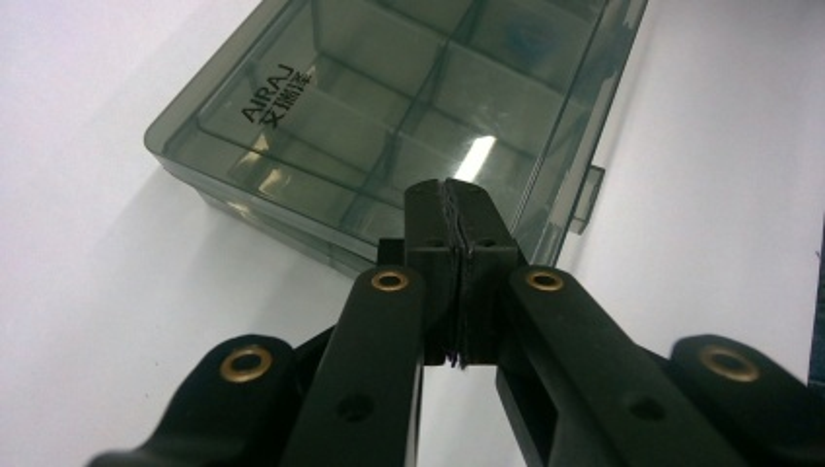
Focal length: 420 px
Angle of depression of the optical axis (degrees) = 68
